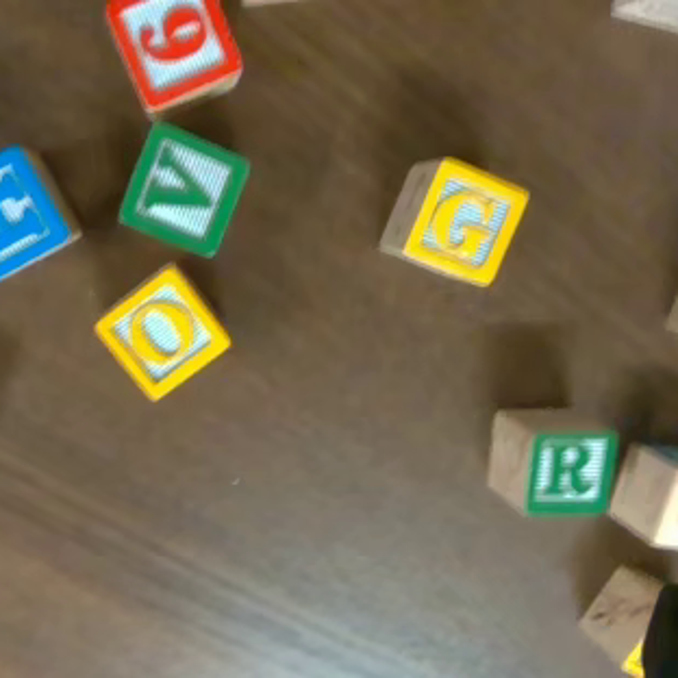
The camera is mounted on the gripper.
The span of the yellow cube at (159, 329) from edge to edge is 3.0 cm.
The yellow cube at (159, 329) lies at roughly 21.4 cm from the camera.
